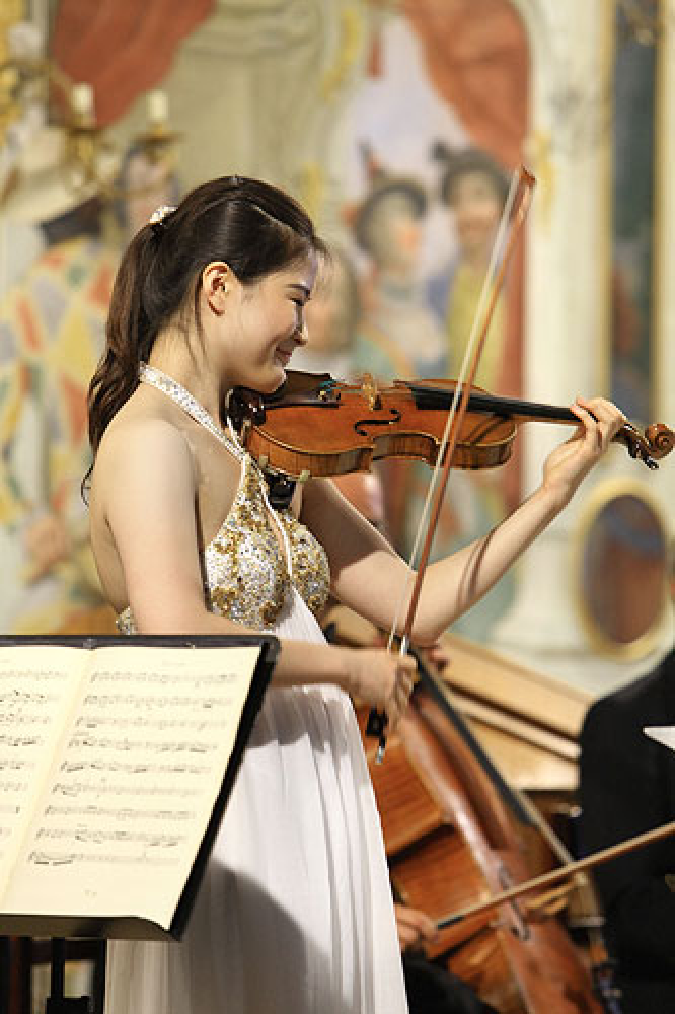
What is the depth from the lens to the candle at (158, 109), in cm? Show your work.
Opposite edges: (156, 89), (157, 126)
Physical size parallel to the image plane ≈ 13.8 cm
Apparent size = √((157 − 156)² + (126 − 89)²) = 37 px
Focal length ≈ 2960 px
Depth = focal length × physical size / apparent size = 2960 × 13.8 / 37 = 1104.0 cm
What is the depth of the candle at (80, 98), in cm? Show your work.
Opposite edges: (82, 82), (82, 119)
Physical size parallel to the image plane ≈ 13.4 cm
Apparent size = 119 − 82 = 37 px
Depth = focal length × physical size / apparent size = 2960 × 13.4 / 37 = 1072.0 cm
